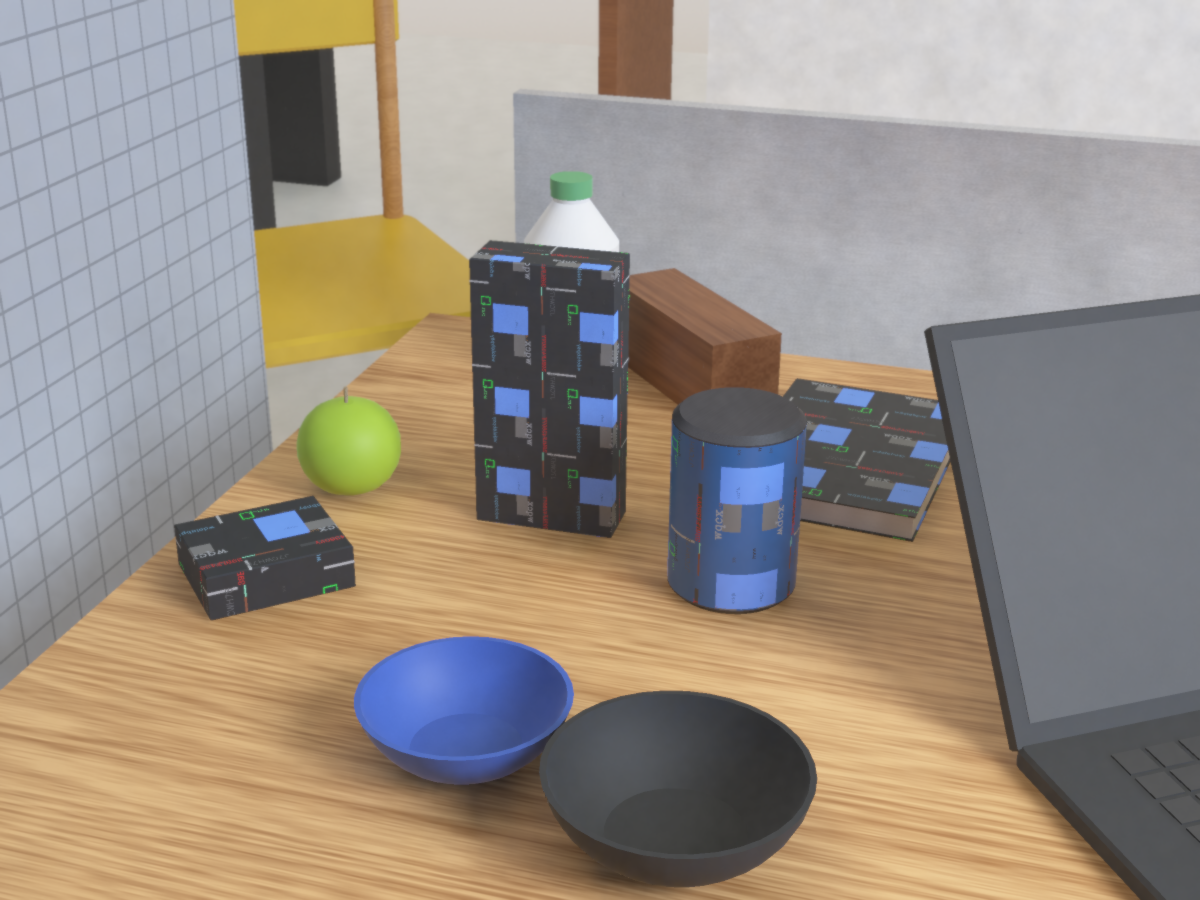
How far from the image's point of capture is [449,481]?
3.449 ft

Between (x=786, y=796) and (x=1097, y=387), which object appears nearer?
(x=786, y=796)

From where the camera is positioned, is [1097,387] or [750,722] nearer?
[750,722]

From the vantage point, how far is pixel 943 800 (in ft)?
2.470

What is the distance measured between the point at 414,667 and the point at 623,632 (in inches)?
5.20

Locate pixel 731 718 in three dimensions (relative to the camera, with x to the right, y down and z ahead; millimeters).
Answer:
(62, 126, 755)

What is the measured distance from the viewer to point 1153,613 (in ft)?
2.633

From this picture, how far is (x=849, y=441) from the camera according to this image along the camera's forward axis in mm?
1071

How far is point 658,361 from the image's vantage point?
1.181 metres

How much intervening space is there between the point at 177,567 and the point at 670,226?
69.7 cm

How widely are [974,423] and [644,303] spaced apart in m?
0.429

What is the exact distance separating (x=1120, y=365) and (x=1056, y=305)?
62.7 centimetres

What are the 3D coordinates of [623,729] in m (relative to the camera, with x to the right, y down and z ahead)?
(0.011, 0.131, 0.757)

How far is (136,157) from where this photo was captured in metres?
1.180

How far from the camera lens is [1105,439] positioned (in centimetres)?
81.3

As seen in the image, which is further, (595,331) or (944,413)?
(595,331)

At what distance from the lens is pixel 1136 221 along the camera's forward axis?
1.378 metres
